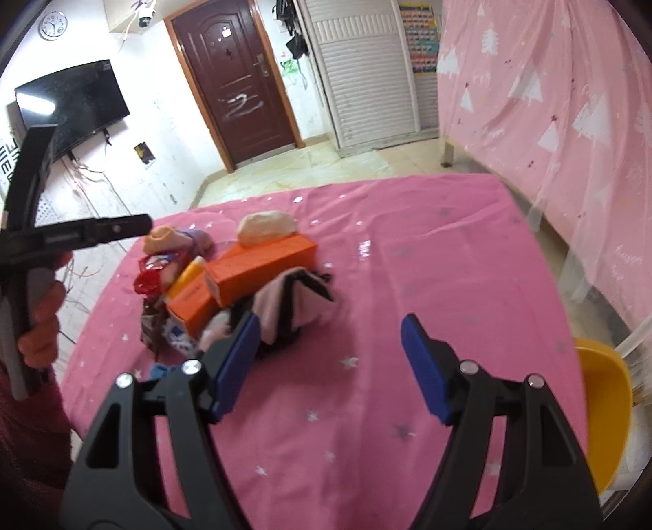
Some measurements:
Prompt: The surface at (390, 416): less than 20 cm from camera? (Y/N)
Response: Y

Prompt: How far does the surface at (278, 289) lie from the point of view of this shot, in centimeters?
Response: 14.4

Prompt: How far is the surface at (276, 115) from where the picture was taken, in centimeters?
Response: 228.3

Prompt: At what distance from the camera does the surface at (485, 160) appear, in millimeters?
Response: 1131

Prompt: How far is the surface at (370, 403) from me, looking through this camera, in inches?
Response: 5.1

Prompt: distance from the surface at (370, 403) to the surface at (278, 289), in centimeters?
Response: 8.8

